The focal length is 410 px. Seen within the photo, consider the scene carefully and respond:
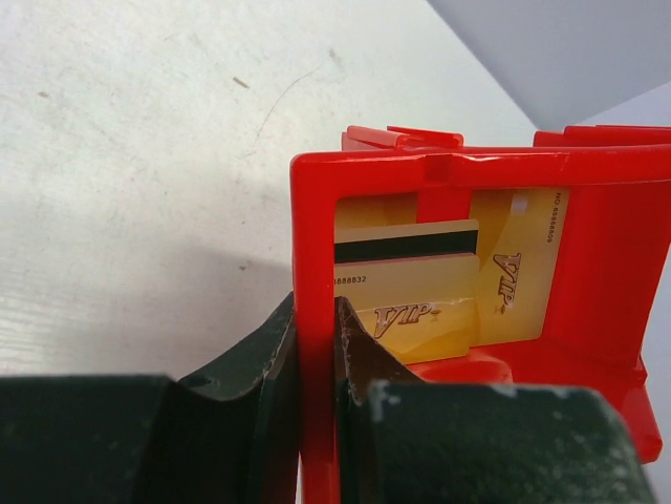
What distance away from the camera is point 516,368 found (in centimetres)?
19.8

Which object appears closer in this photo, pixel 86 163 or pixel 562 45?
pixel 86 163

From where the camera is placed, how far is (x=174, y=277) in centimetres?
20.7

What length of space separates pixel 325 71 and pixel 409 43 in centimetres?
20.2

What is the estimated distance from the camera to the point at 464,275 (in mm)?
193

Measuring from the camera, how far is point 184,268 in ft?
0.70

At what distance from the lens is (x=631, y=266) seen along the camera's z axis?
190mm

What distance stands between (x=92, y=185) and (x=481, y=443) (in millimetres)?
209

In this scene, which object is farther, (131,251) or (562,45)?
(562,45)

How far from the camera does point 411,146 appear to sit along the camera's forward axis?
124mm

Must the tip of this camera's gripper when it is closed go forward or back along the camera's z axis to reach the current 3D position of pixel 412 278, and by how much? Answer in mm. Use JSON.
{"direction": "forward", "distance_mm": 35}

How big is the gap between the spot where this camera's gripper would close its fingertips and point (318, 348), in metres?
0.04

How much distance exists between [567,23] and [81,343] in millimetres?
781

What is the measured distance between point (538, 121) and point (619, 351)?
0.79 m

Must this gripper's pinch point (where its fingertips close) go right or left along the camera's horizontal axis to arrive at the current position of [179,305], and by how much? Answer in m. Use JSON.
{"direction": "left", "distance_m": 0.072}

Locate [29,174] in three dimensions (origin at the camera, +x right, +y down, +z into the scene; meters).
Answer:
(-0.130, -0.035, 0.175)

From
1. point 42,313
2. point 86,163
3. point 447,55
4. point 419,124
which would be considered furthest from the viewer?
point 447,55

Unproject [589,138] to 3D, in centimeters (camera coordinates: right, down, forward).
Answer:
(10.0, -4.6, 15.8)

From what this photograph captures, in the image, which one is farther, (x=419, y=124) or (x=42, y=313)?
(x=419, y=124)

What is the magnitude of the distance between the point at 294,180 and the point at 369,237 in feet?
0.28

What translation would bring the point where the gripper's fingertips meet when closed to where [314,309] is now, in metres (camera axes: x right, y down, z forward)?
(0.000, -0.004, -0.046)

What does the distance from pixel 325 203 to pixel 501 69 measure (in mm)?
774

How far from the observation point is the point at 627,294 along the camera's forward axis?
19.2 centimetres

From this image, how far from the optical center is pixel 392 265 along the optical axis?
0.588 feet

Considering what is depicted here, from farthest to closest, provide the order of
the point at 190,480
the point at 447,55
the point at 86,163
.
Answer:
1. the point at 447,55
2. the point at 86,163
3. the point at 190,480

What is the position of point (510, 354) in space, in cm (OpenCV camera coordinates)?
(8.9, 4.9, 20.6)

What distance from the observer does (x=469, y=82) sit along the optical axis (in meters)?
0.62
